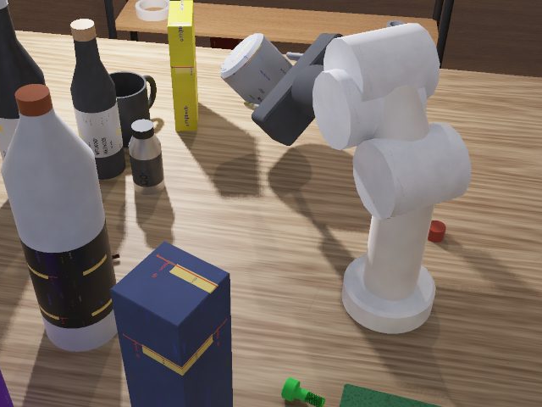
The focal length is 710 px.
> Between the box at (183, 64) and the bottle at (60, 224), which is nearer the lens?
the bottle
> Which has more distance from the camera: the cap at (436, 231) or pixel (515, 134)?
pixel (515, 134)
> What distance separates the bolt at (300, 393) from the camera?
73.9 centimetres
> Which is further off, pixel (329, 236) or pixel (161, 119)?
pixel (161, 119)
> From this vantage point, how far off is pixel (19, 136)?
63.8 centimetres
